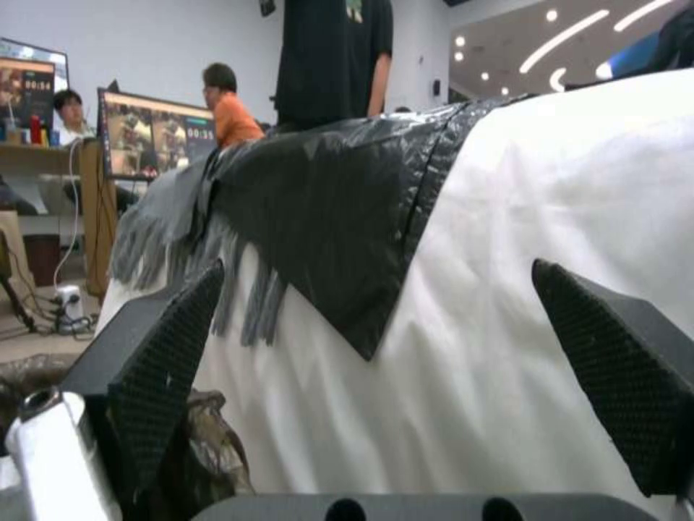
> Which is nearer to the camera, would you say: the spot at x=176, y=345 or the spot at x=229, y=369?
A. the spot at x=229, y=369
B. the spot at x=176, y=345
B.
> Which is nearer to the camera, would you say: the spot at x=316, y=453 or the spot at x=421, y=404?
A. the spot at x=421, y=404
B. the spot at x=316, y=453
A.
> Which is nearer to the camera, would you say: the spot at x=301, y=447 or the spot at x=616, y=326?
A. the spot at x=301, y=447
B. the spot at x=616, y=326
B.
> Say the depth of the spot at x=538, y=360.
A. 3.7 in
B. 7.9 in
B.
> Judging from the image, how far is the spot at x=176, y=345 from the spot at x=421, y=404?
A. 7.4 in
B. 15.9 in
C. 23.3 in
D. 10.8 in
A.
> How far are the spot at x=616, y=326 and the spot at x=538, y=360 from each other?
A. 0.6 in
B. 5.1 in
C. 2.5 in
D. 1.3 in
B.
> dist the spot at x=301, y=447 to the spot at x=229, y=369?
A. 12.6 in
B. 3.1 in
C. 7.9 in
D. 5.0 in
D.
